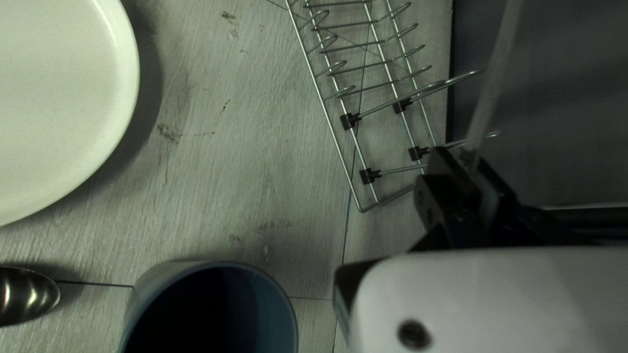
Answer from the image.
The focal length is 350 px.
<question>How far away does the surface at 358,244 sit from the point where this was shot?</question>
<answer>404 mm</answer>
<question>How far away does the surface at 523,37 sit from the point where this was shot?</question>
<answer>485 mm</answer>
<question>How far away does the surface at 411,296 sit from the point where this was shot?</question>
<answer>74 mm</answer>
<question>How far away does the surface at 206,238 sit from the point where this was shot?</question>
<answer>319 mm</answer>
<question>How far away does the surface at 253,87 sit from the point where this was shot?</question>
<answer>364 mm</answer>
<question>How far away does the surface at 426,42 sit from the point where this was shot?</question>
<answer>516 mm</answer>
